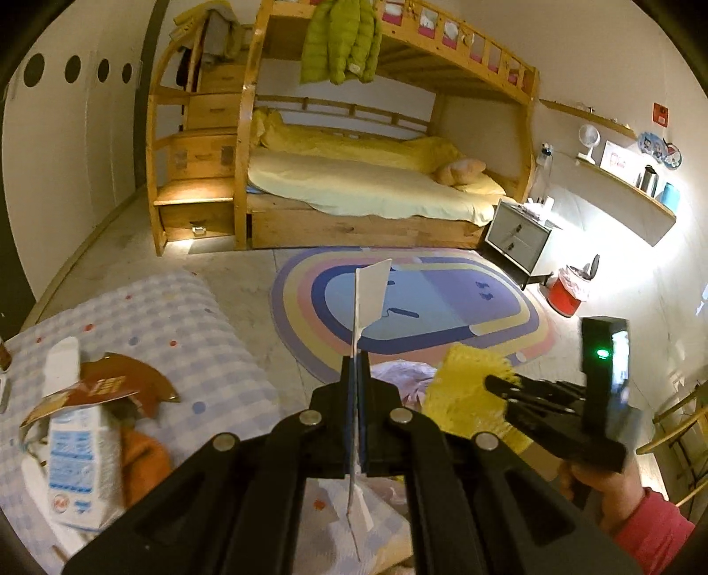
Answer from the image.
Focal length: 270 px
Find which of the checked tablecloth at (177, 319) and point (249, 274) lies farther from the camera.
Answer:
Point (249, 274) is the more distant one.
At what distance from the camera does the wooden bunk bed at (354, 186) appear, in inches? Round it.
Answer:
Maybe 48 in.
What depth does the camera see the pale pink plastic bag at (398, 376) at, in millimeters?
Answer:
I'd say 521 mm.
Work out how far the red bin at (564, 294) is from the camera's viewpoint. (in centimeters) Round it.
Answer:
Close to 129 cm.
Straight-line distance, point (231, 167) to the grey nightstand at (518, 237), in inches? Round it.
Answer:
approx 68 in
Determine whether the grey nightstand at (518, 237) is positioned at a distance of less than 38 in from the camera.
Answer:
no
